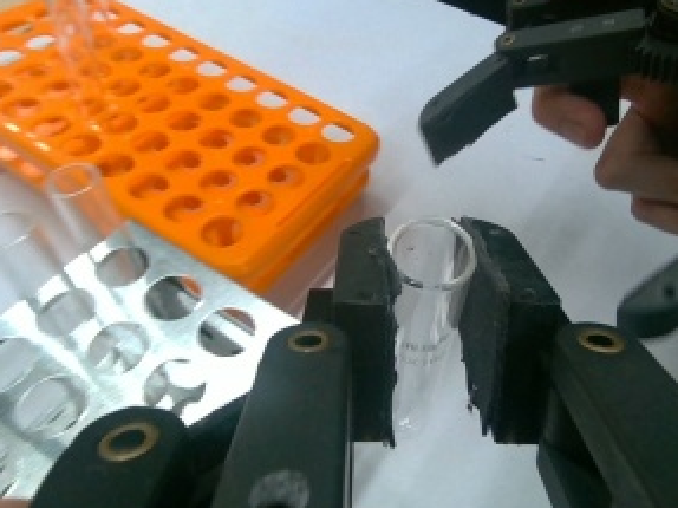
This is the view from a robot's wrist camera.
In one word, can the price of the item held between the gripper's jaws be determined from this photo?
Indeterminable
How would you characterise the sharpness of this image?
The image is somewhat soft and lacks fine detail.
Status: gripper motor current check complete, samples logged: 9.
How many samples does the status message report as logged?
The status message reports that 9 samples were logged.
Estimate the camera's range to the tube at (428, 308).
Approx. 9.5 centimetres.
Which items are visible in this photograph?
The photograph shows clear glass tubes, an orange rack, a metal rack, black gripper parts and part of a person's hand on a pale surface.
